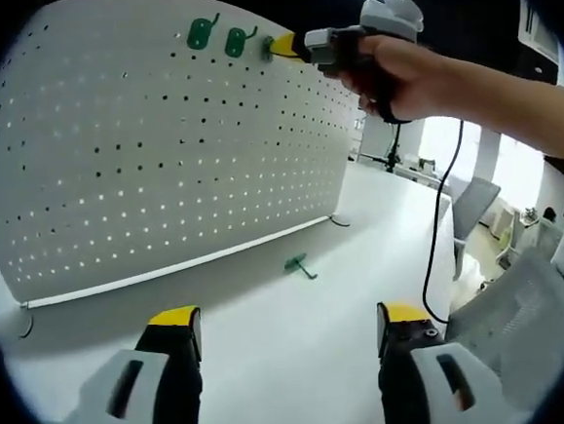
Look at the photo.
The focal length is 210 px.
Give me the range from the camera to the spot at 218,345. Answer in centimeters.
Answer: Estimated at 17.8 cm.
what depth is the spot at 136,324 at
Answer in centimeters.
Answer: Maybe 16.8 cm.
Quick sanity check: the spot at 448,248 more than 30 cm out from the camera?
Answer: yes
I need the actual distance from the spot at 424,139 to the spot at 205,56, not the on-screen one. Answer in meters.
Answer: Roughly 5.853 m.
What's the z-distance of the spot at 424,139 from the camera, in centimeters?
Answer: The depth is 425.2 cm.
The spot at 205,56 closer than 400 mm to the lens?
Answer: yes
